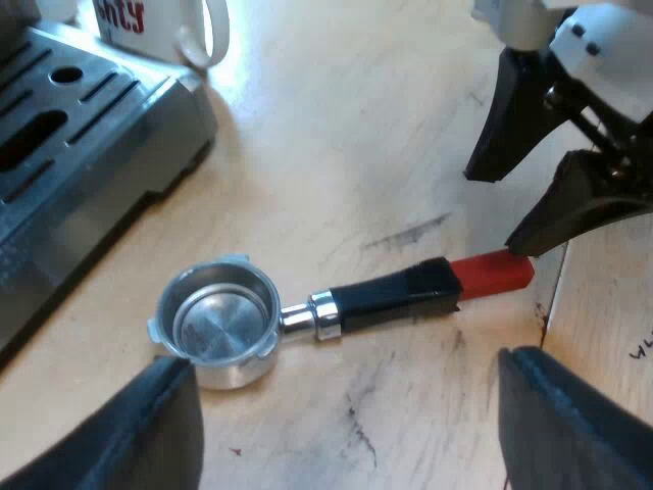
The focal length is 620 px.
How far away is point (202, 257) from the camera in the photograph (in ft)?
1.213

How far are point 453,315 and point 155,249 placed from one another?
0.180 meters

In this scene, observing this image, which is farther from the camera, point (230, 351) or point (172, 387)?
point (230, 351)

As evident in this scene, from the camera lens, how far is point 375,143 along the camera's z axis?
450 mm

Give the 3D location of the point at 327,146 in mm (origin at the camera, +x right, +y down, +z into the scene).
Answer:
(-6, -82, 443)

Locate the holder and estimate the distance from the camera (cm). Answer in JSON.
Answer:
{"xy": [219, 327], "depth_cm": 31.8}

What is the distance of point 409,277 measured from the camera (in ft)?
1.114

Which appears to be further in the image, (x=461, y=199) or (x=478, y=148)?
(x=461, y=199)

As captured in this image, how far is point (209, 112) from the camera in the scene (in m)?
0.406

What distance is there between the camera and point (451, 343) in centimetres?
34.7

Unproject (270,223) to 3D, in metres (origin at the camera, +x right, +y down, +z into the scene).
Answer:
(-0.041, -0.024, 0.392)

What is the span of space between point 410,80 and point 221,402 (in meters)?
0.313

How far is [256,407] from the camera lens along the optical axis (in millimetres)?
312

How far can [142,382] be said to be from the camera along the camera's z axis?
0.103 meters

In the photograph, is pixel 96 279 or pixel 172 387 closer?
pixel 172 387

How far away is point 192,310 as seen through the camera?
1.043 feet

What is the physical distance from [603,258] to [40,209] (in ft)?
1.081

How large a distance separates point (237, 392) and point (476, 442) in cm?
12.3
